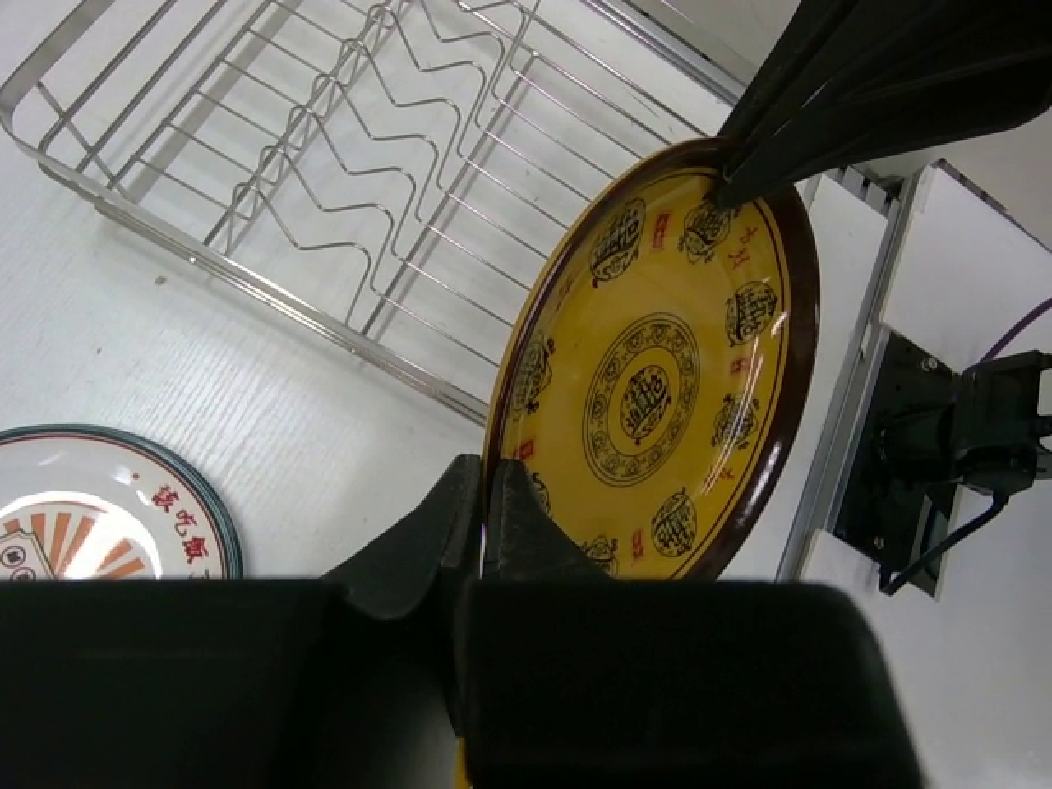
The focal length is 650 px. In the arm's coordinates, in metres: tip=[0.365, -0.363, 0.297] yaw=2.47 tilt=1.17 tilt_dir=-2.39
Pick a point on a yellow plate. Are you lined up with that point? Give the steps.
Yellow plate: pixel (655, 377)
Spot straight below the gripper: (366, 533)
Error right in the picture: about 0.060 m
Error up in the picture: about 0.037 m
Picture right, in the arm's axes = (cos(yaw), sin(yaw)) = (cos(2.47), sin(2.47)) = (-0.783, 0.622)
Picture up, in the arm's axes = (-sin(yaw), cos(yaw)) = (-0.622, -0.783)
Move = error right * picture right + error up * picture up = 0.060 * (-0.783, 0.622) + 0.037 * (-0.622, -0.783) = (-0.070, 0.008) m
Target = tip + move = (0.365, -0.363) + (-0.070, 0.008) = (0.295, -0.355) m
Distance to move = sqrt((-0.070)^2 + 0.008^2) = 0.070 m
Lined up (within 0.02 m)? 0.070 >= 0.02, so no
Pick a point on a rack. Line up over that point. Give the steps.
Rack: pixel (378, 168)
Spot straight below the gripper: (366, 533)
Error right in the picture: about -0.007 m
Error up in the picture: about 0.252 m
Picture right, in the arm's axes = (cos(yaw), sin(yaw)) = (cos(2.47), sin(2.47)) = (-0.783, 0.622)
Picture up, in the arm's axes = (-sin(yaw), cos(yaw)) = (-0.622, -0.783)
Move = error right * picture right + error up * picture up = -0.007 * (-0.783, 0.622) + 0.252 * (-0.622, -0.783) = (-0.151, -0.202) m
Target = tip + move = (0.365, -0.363) + (-0.151, -0.202) = (0.214, -0.565) m
Distance to move = sqrt((-0.151)^2 + (-0.202)^2) = 0.252 m
Lined up before moving (within 0.02 m)? 0.252 >= 0.02, so no
